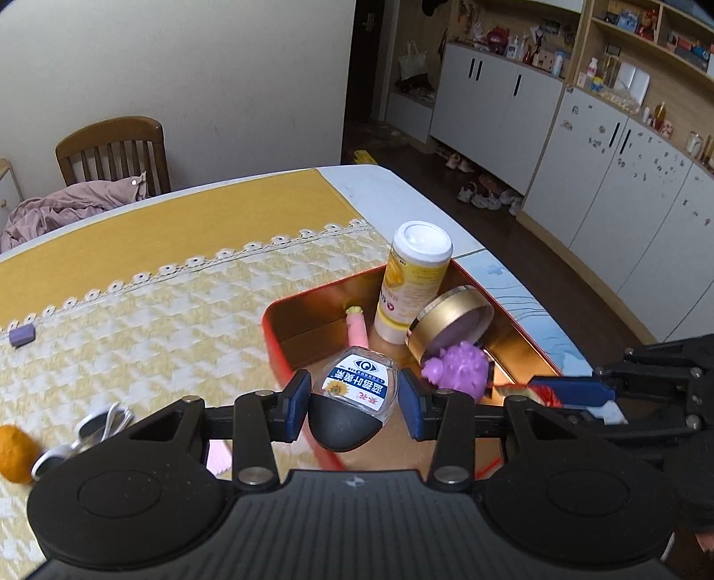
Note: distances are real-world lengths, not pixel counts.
From point (433, 150) to point (250, 47) it is 2003 mm.
Along the camera's viewing axis, point (250, 47) is 833 mm out.
Point (398, 285) is at a depth of 253 mm.
In this image, the depth of point (403, 26) is roughly 2164 mm.
The depth of point (433, 150) is 2522 mm.
Seen from the camera, point (114, 296) lies at a depth of 312 mm.
